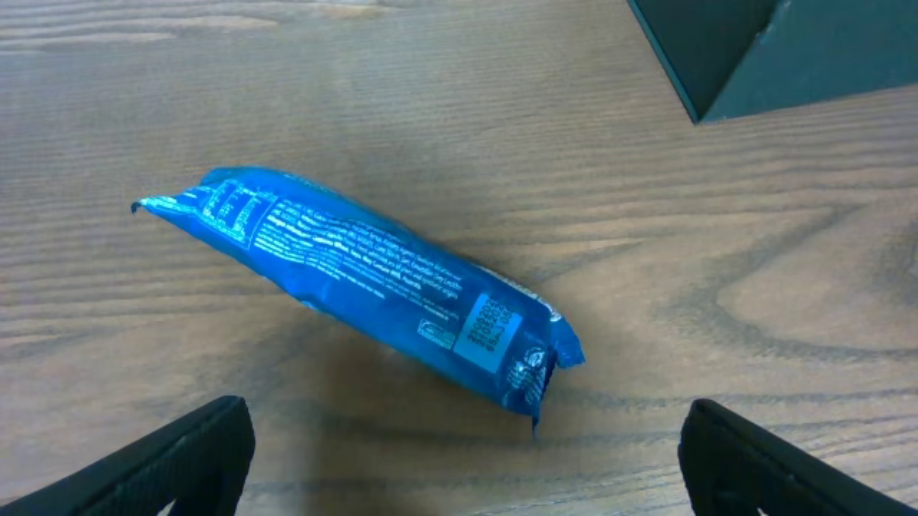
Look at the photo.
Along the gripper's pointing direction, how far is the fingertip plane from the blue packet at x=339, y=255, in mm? 88 millimeters
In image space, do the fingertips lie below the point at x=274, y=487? no
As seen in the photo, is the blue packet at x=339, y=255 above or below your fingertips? above
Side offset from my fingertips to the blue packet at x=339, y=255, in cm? 4.6 centimeters left
